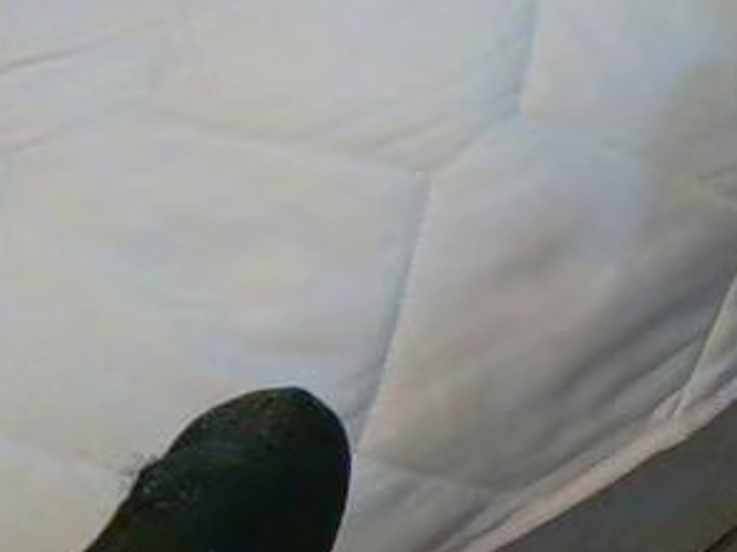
How far from the camera would you say point column 369, row 138 is? In millimeters, please. No need to be exact. Spell it out. Answer: Three hundred twelve millimetres.
What's the camera's distance to point column 347, row 336? In millimeters, please. No need to be exact. Spell it out. Answer: Two hundred ninety-six millimetres.
What distance is point column 671, row 354 from the camera at? In millimeters, please. No need to be exact. Spell it out. Answer: Three hundred twenty-nine millimetres.
Is point column 61, row 456 more distant from the camera than 200 millimetres? (Y/N) Answer: Y.
What's the camera's distance to point column 638, row 157? In millimeters, please. No need to be exact. Spell it out. Answer: Three hundred thirteen millimetres.
